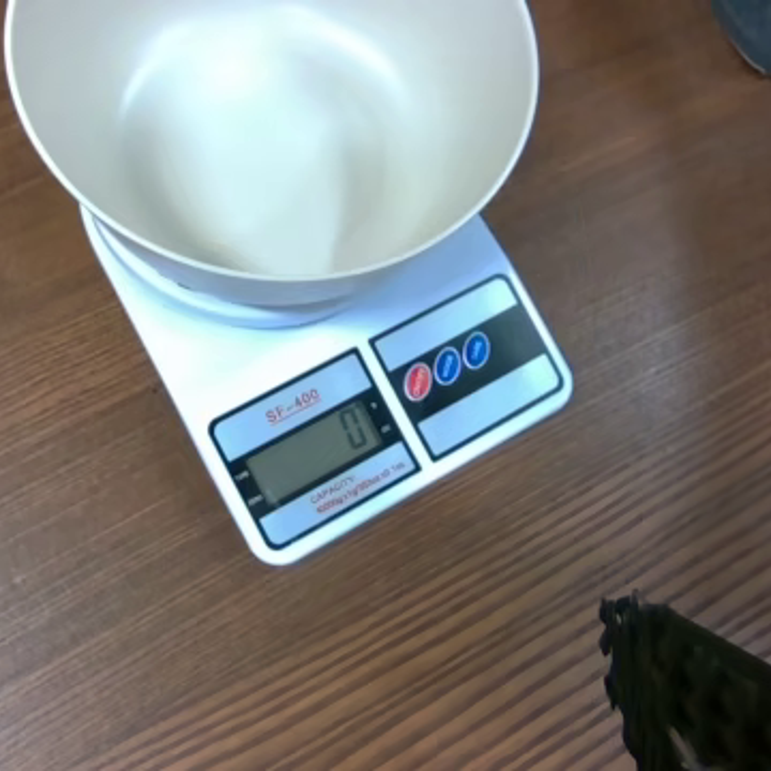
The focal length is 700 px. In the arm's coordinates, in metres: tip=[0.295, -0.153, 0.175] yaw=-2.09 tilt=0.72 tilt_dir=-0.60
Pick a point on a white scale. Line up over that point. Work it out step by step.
White scale: pixel (345, 399)
Where the gripper would land: (263, 594)
Gap right in the image ≈ 0.030 m
Gap up in the image ≈ 0.075 m
Image right, in the arm's axes = (cos(yaw), sin(yaw)) = (cos(-2.09), sin(-2.09)) = (-0.496, -0.868)
Image up, in the arm's axes = (-sin(yaw), cos(yaw)) = (0.868, -0.496)
Move = gap right × image right + gap up × image up = 0.030 × (-0.496, -0.868) + 0.075 × (0.868, -0.496) = (0.050, -0.063) m
Target = tip + move = (0.295, -0.153) + (0.050, -0.063) = (0.345, -0.216) m
Length of the move = √(0.050² + (-0.063)²) = 0.080 m
Lined up before moving (within 0.02 m)? 0.080 ≥ 0.02, so no
